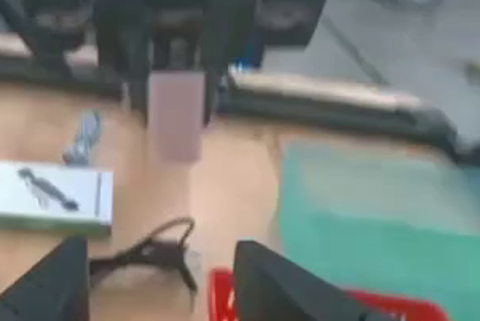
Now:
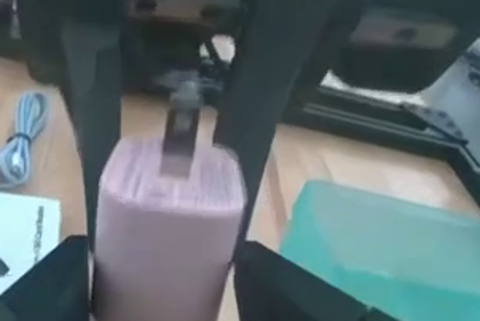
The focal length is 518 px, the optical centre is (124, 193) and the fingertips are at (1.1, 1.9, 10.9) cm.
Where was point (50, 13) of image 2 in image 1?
[113, 25]
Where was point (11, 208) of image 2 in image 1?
[79, 175]
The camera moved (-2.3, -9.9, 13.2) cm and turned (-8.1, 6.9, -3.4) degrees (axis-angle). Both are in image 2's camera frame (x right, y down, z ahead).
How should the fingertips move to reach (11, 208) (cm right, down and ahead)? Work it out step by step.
Same point in image 1: (79, 175)
Lens distortion: small
Corrected for the turn = (79, 175) rotated by (8.1, -6.9, 3.4) degrees = (17, 95)
Shift in y = 95 - 208 = -113 px
Pixels from centre = 95 - 193 = -98 px
Depth = (focal length * move down - pixels from centre * move ahead) / shift = (518 * (-9.9) - (-98) * 13.2) / (-113) = (-5128.2 - (-1293.6)) / (-113) = -3834.6 / (-113) = 33.9 cm
Right of the camera = (x - centre x) * depth / focal length = (11 - 124) * 33.9 / 518 = -7.4 cm
Down from the camera = (y - centre y) * depth / focal length = (208 - 193) * 33.9 / 518 = 1.0 cm
Offset = (right, down, depth) - fingertips = (-7.4, 1.0, 33.9) - (1.1, 1.9, 10.9) = (-8.5, -0.9, 23.0) cm
Is that point where the fingertips would close? no
